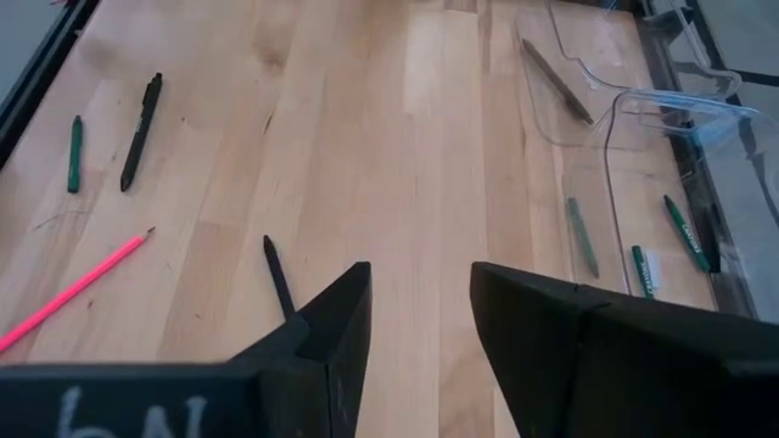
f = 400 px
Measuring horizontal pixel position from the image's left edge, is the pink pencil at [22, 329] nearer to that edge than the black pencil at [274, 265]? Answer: yes
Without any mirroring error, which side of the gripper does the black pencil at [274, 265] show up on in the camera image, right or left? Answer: left
